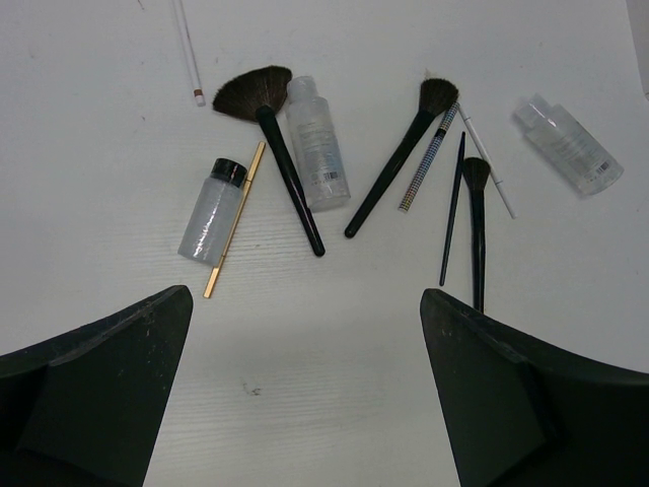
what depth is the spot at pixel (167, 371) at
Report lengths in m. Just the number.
0.129
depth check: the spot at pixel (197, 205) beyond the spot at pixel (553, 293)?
no
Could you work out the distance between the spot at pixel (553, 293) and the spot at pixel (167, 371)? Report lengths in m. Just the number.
0.396
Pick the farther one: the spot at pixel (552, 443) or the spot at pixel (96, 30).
spot at pixel (96, 30)
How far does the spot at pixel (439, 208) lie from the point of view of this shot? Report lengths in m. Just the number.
0.393
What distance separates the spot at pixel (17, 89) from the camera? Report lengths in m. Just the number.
0.347
